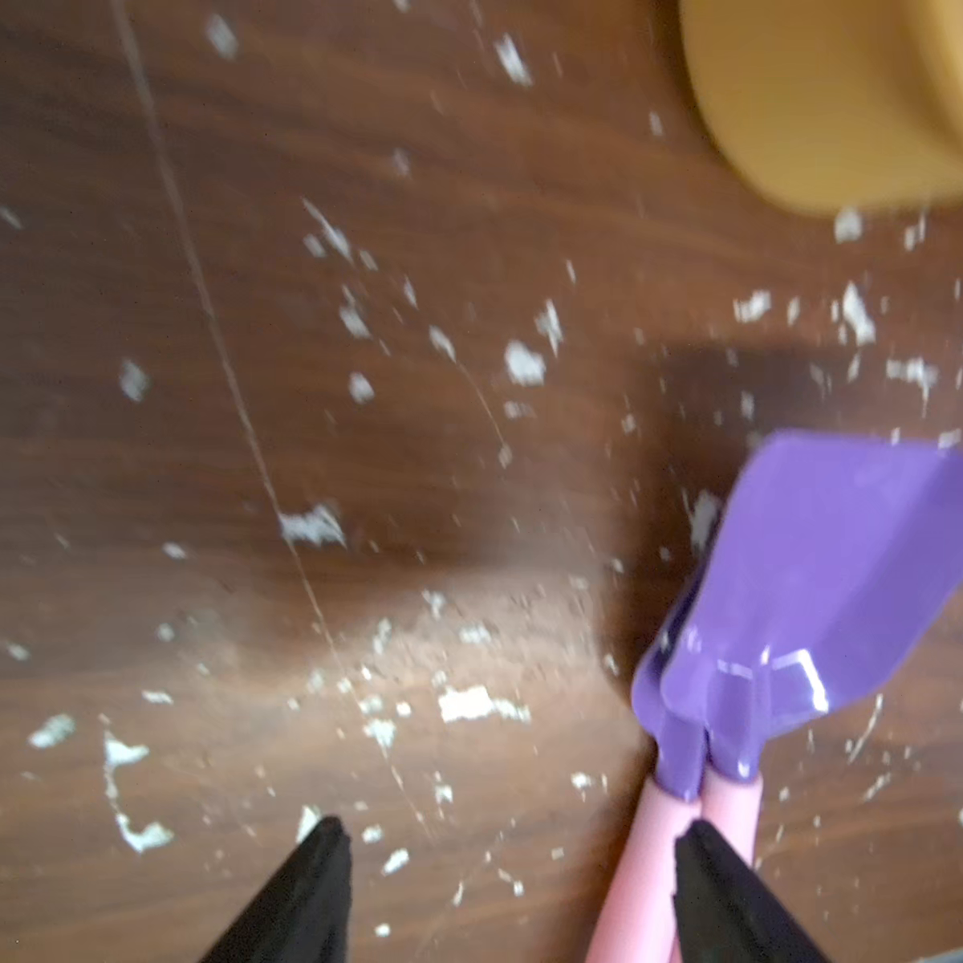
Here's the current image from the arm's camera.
<question>Where would the pink handle at x=632, y=934 land, bottom or top, once the image is given a quarter-turn counterclockwise?</question>
<answer>top</answer>
<question>Shifting the gripper to the camera's left: is that moving closer to the purple shovel at x=857, y=523?</question>
<answer>no</answer>
<question>Sweeping across the image from its left edge, which of the purple shovel at x=857, y=523 or the pink handle at x=632, y=934 would the gripper draw level with first?</question>
<answer>the pink handle</answer>
